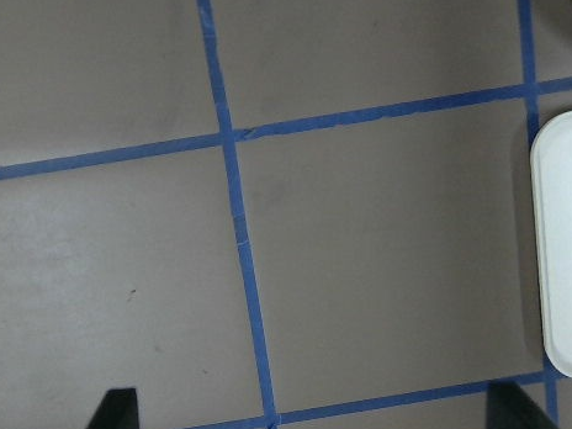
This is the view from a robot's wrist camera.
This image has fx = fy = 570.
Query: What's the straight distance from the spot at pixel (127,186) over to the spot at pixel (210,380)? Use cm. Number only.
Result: 17
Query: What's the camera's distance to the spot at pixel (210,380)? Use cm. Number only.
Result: 48
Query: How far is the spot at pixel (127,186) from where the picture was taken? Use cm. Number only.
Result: 44
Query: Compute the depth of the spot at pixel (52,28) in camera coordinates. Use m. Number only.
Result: 0.42
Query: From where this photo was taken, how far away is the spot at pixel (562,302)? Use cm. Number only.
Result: 48
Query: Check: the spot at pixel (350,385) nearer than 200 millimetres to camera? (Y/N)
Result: N
